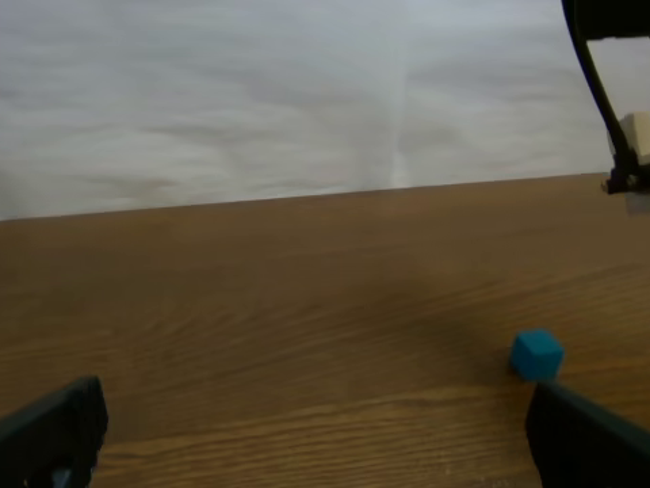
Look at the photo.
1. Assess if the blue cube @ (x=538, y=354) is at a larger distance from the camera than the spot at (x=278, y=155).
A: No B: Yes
A
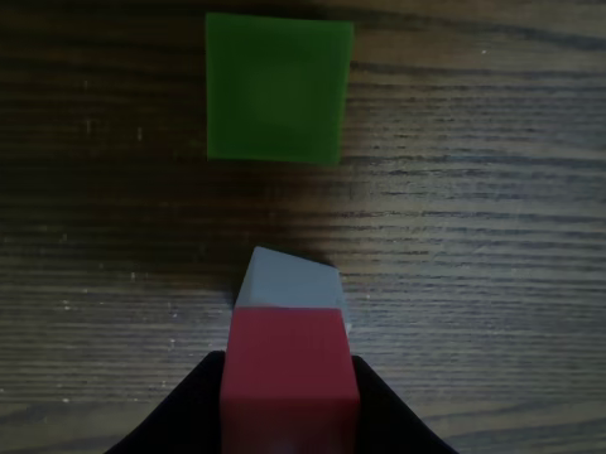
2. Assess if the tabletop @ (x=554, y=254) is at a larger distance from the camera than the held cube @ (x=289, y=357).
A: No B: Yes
B
